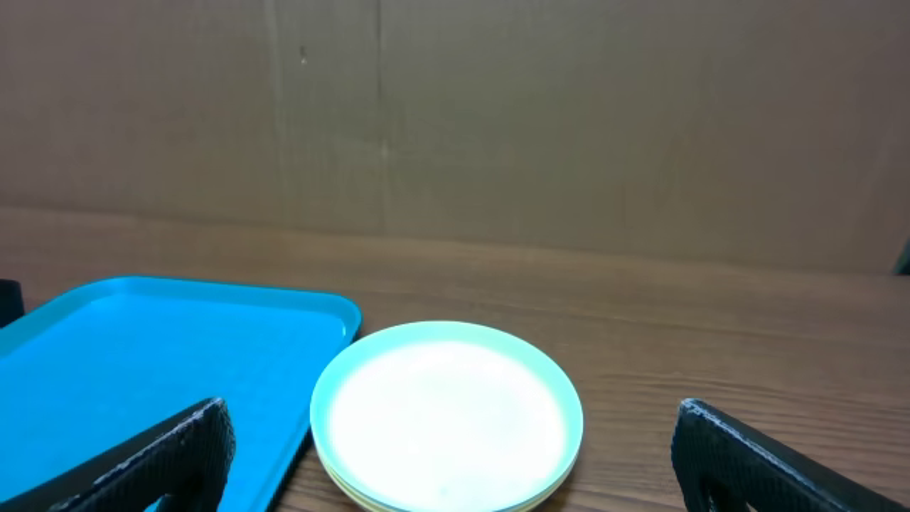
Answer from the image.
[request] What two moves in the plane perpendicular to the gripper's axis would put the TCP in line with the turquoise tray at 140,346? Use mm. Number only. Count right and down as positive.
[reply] [-274, 169]
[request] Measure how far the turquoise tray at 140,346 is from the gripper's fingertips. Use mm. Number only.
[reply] 412
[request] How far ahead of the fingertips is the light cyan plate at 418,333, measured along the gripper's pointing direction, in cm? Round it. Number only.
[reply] 26
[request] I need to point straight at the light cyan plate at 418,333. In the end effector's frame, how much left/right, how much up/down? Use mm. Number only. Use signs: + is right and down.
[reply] [-29, 156]
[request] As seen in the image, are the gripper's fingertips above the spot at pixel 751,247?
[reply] no
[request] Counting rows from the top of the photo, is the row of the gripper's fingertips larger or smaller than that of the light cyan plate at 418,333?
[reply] larger
